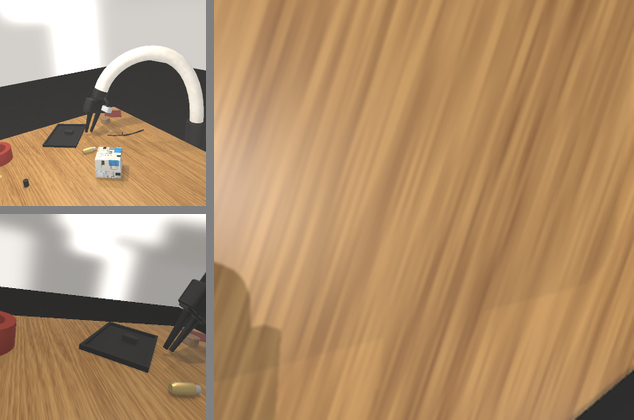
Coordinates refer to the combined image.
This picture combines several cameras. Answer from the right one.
Q1. Let me know the depth of point (424,346).
A1. Around 139 mm.

Q2. Check: point (418,292) nearer than 190 mm to camera?
A2. Yes.

Q3. Tell me the distance between point (418,292) and point (491,287).
A3. Around 18 mm.

Q4. camera to point (491,287) distance pls
A4. Around 146 mm.

